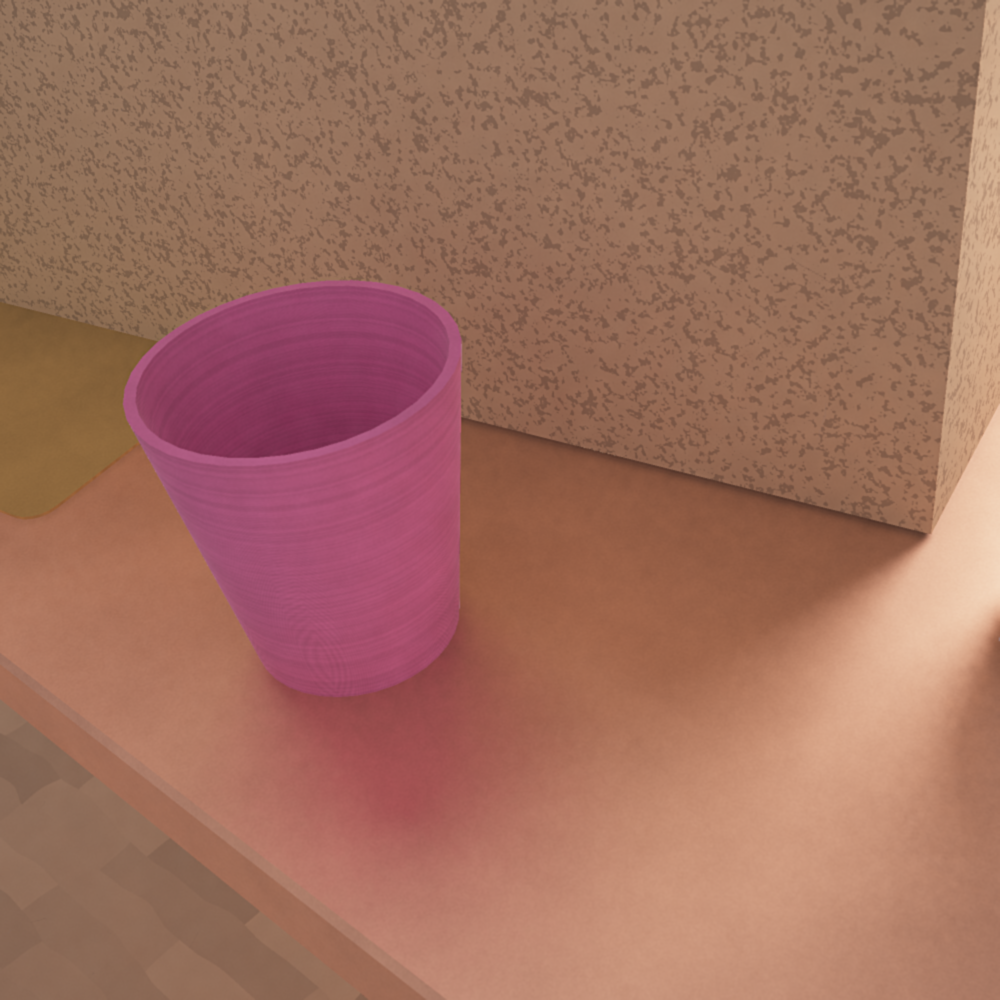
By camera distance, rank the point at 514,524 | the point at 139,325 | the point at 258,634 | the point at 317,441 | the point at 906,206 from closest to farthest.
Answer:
the point at 906,206, the point at 258,634, the point at 317,441, the point at 514,524, the point at 139,325

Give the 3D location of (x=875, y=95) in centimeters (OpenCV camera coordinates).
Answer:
(8.9, -9.6, 31.4)

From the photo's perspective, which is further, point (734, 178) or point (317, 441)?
point (317, 441)

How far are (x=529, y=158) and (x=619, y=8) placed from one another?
5.5 cm

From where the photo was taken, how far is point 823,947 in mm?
283

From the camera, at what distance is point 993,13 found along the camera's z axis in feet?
0.97

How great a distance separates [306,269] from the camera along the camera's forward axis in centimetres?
45.4

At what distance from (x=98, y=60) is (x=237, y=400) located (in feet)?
0.52

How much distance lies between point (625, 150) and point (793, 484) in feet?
0.36

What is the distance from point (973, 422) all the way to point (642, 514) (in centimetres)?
10.2

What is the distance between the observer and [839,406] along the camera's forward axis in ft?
1.22

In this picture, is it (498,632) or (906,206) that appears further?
(498,632)

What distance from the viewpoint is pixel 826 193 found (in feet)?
1.10

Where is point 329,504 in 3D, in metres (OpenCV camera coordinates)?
(-0.039, 0.001, 0.306)

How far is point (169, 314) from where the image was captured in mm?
510

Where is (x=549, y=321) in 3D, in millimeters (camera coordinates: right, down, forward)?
(15, -55, 410)

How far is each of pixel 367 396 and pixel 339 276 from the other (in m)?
0.09

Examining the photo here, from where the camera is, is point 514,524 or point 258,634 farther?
point 514,524

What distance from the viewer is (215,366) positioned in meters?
0.36

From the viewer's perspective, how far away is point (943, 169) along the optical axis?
1.036 ft

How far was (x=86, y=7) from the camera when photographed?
0.44 m

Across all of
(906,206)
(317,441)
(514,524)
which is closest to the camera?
(906,206)

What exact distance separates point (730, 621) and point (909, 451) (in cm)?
6.9
